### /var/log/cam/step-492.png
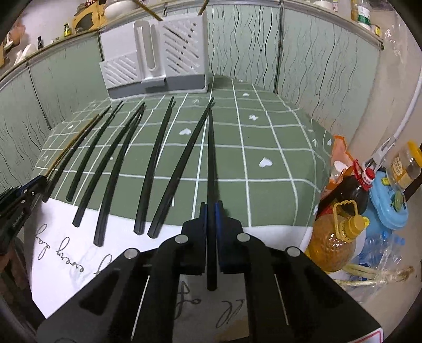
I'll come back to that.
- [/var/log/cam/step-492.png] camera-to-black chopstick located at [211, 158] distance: 177 mm
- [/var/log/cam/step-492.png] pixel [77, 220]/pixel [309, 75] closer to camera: pixel [77, 220]
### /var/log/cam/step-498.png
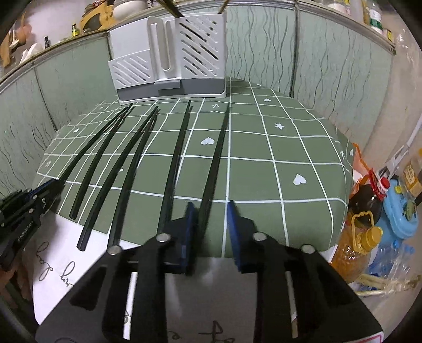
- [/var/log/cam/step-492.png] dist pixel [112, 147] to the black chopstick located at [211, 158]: 137 mm
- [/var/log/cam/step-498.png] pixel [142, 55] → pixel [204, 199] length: 281 mm
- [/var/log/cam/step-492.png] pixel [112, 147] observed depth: 193 mm
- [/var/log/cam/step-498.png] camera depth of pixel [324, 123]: 202 mm
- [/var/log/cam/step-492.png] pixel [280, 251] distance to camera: 72 mm
